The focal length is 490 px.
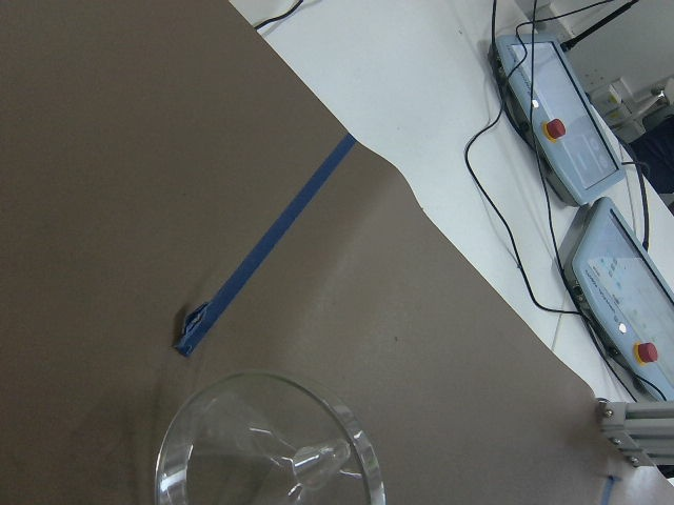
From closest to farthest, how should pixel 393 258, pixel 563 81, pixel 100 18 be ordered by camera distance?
pixel 100 18
pixel 393 258
pixel 563 81

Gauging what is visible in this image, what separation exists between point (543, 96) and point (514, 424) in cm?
57.7

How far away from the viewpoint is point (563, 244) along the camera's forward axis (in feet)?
2.45

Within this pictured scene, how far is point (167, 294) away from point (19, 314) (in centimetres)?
7.2

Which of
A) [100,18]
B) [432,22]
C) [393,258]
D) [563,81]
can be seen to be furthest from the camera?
[563,81]

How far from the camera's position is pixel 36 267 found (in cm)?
24.5

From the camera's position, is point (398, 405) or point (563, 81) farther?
point (563, 81)

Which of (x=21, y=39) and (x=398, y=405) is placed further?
(x=398, y=405)

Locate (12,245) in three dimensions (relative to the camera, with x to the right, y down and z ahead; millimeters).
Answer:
(-161, -4, 241)

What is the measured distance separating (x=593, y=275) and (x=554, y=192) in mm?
147

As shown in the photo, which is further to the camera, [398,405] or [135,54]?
[398,405]

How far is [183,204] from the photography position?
0.30 metres

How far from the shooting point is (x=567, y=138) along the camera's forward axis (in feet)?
2.59

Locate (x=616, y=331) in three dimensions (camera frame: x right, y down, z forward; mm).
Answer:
(403, 112, 703)

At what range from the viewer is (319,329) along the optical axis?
0.33 metres

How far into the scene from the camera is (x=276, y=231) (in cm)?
33.1

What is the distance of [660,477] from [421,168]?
0.43 meters

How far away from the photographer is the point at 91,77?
0.29 metres

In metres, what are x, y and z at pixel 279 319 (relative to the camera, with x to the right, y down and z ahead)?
(-0.037, 0.042, 0.314)

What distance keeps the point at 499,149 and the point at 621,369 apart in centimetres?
38.0

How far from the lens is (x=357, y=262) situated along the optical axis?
0.36 metres

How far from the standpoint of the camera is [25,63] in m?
0.27

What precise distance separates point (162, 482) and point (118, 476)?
2.2 cm
